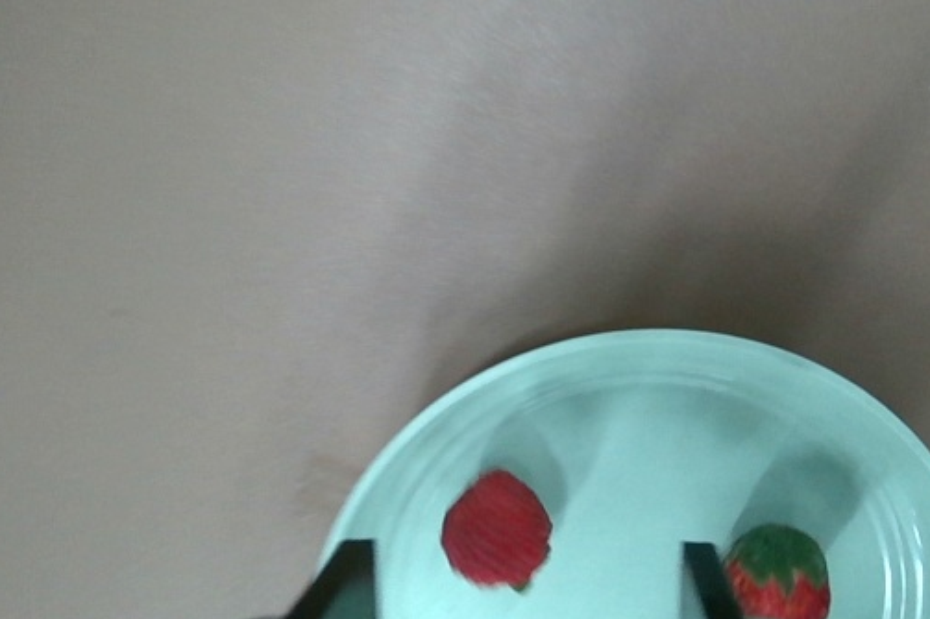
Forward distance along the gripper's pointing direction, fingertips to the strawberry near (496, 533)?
3.4 centimeters
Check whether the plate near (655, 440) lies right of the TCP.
yes
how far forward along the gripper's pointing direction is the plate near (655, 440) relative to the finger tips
5.5 centimeters
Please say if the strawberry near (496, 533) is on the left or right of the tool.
left
